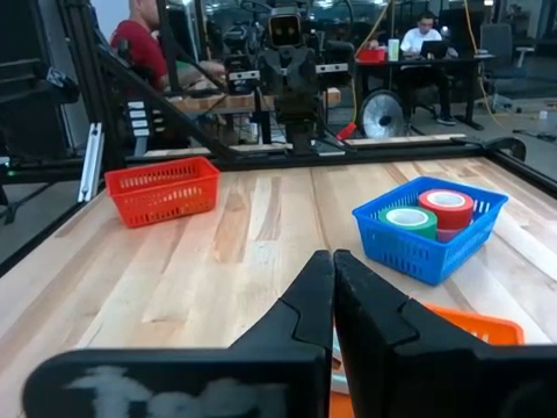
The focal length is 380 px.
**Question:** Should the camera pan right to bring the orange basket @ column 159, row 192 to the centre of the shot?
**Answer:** no

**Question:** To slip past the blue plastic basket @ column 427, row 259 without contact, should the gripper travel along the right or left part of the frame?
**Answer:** left

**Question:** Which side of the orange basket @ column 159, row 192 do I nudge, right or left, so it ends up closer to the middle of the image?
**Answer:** left

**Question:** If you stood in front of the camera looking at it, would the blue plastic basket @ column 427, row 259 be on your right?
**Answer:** no

